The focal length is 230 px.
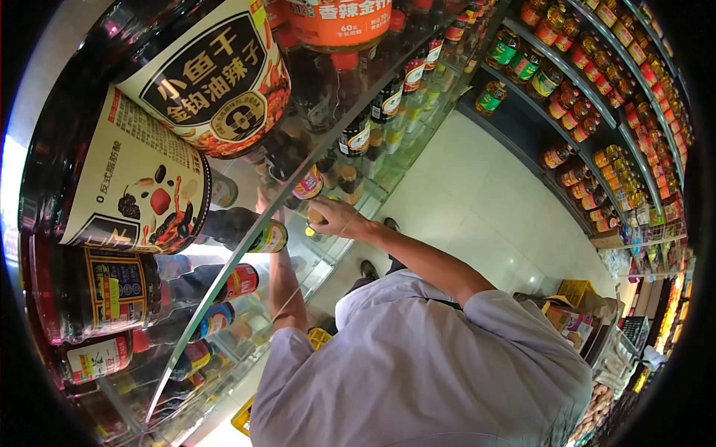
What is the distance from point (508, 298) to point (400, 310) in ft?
0.619

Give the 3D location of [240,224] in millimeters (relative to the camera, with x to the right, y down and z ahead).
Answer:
(-153, 33, 286)

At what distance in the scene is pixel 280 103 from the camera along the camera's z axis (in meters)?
0.097

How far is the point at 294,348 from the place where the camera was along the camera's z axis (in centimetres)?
31.0

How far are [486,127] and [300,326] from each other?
5.615ft

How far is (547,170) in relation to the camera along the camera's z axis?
1261mm

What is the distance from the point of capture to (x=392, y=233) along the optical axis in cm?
43.7

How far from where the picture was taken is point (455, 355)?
7.78 inches

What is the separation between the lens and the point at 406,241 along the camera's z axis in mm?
419

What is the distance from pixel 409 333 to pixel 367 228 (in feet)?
0.740

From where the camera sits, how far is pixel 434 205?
139.0cm

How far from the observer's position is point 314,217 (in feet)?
1.597

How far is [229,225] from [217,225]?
18 mm

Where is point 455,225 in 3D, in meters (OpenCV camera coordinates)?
(0.652, 0.159, 1.341)

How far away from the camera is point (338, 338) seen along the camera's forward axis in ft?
1.230

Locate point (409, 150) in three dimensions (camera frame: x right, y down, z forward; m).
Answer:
(0.268, -0.239, 1.045)
